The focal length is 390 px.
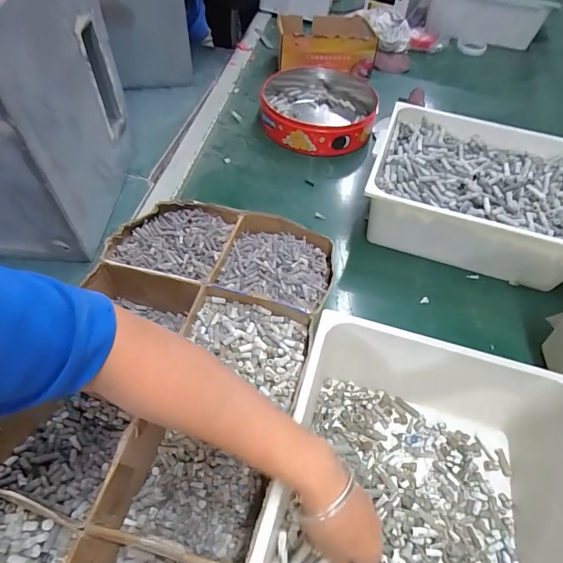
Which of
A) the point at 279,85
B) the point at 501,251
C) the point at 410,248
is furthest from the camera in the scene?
the point at 279,85

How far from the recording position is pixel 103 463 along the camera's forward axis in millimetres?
391

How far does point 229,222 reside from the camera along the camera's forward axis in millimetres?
524

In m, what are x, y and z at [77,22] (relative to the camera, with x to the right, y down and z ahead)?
(-0.271, -0.340, 0.534)

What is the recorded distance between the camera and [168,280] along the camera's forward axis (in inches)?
17.38

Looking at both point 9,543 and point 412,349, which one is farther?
point 412,349

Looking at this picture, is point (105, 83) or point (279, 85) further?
point (279, 85)

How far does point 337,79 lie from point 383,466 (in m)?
0.821

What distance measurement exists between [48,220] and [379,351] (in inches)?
18.35

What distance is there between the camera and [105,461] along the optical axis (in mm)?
395

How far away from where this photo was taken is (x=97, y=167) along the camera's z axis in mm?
620

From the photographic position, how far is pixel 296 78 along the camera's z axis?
0.909 meters

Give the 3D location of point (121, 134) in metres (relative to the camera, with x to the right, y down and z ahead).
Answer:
(-0.278, -0.252, 0.685)

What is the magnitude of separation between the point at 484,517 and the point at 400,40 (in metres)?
0.992

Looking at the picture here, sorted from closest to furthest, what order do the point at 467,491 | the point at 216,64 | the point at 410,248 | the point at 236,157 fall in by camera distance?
the point at 467,491 → the point at 410,248 → the point at 236,157 → the point at 216,64

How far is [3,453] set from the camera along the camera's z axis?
0.358m

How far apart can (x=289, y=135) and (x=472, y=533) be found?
2.293ft

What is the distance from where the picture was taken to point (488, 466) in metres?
0.438

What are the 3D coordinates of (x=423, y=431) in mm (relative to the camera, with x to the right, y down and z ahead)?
(171, 182, 459)

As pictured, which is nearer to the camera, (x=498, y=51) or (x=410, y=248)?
(x=410, y=248)

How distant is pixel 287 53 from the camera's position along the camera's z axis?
92.9cm

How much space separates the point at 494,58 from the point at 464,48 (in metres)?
0.085

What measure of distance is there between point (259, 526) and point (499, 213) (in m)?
0.539
